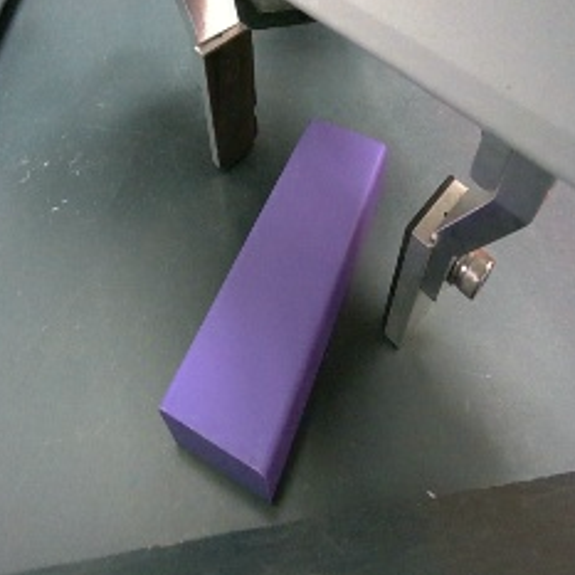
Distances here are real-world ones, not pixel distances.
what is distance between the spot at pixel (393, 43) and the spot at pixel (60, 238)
139 millimetres.
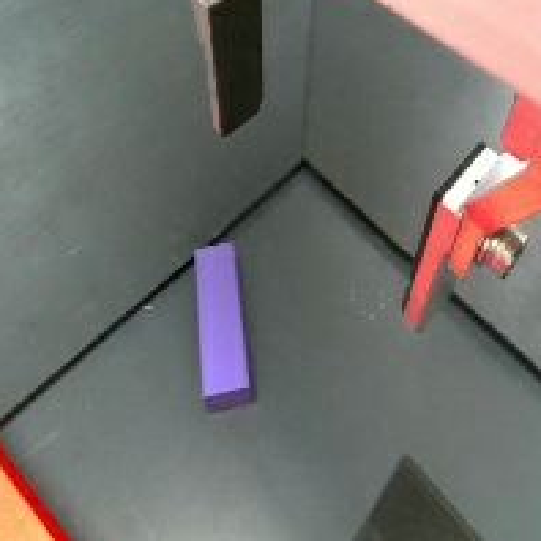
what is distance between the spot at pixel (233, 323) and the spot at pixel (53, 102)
174 millimetres.
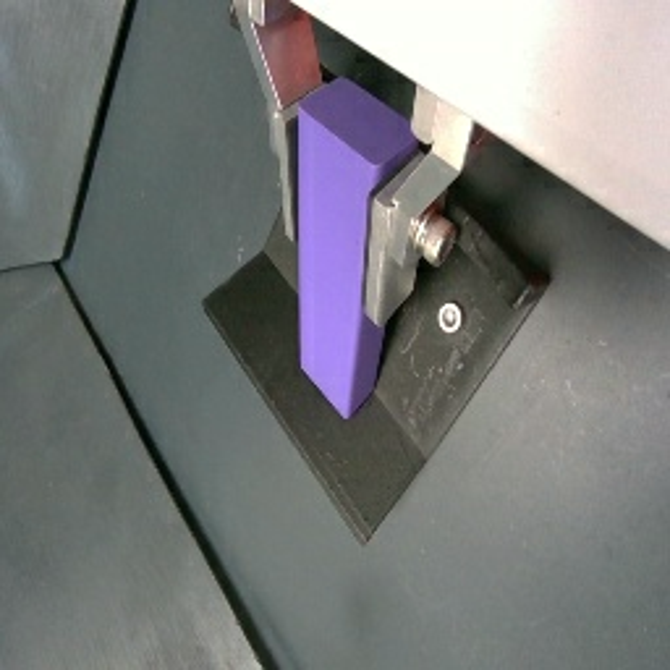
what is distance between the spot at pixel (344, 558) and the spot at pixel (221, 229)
162 millimetres.
